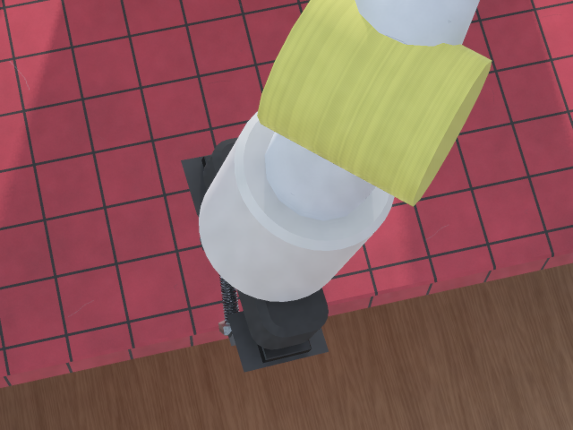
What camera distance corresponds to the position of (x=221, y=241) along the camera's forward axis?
1.982 feet

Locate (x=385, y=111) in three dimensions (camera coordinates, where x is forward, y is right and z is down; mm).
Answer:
(485, 33, -34)

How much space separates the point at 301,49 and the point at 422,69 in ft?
0.13

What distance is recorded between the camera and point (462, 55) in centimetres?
49.4

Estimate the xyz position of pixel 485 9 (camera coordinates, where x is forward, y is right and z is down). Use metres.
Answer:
(1.055, 0.144, -0.148)

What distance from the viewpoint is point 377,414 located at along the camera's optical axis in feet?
5.48

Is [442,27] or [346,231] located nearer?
[442,27]

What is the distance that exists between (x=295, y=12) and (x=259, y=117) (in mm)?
551

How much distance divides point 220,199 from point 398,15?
13.5cm

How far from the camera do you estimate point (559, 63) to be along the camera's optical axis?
3.419 ft

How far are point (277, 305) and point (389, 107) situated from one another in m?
0.17

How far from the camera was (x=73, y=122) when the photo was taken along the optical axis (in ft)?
3.33

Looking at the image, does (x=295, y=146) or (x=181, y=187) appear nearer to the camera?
(x=295, y=146)

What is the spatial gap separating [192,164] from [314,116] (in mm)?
192

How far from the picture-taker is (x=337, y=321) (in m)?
1.71

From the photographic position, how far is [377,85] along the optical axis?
1.592ft

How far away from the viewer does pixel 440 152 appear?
50.1cm

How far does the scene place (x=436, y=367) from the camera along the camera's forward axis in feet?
5.55

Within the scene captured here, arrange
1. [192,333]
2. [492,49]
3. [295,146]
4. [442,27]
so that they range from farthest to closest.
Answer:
1. [492,49]
2. [192,333]
3. [295,146]
4. [442,27]

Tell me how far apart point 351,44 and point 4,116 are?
570 millimetres

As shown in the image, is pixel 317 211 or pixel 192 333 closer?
pixel 317 211

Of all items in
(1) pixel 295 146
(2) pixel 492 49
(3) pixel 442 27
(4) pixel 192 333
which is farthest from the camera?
(2) pixel 492 49

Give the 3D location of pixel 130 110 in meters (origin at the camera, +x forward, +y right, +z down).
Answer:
(1.019, -0.109, -0.073)
